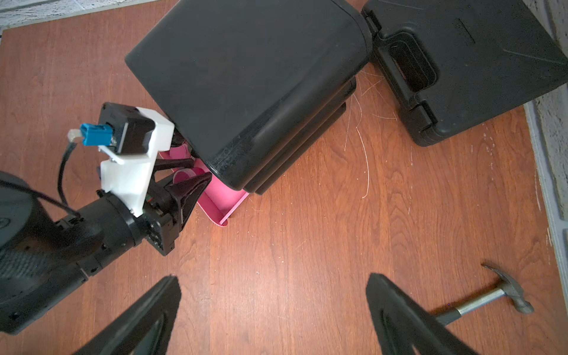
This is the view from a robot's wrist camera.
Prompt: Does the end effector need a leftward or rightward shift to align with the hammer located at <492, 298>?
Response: Right, that's it.

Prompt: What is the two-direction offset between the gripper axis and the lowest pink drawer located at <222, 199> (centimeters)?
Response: You'd move 9.8 centimeters left and 11.1 centimeters down.

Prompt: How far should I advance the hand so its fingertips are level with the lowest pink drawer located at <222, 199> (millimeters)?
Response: Close to 241 millimeters.

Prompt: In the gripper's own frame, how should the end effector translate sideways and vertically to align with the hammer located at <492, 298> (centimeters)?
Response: To line the gripper up with the hammer located at <492, 298> in its own frame, it should move 30.1 centimeters right and 17.9 centimeters down.

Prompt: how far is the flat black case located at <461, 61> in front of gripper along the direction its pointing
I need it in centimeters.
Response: About 24.9 centimeters along the axis.

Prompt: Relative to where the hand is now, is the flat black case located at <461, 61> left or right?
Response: Right for the flat black case located at <461, 61>.

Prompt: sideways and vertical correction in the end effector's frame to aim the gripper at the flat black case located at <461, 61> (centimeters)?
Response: The gripper should go 25.4 centimeters right and 9.5 centimeters up.

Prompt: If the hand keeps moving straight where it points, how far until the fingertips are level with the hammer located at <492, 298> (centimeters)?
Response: It's 11.7 centimeters.

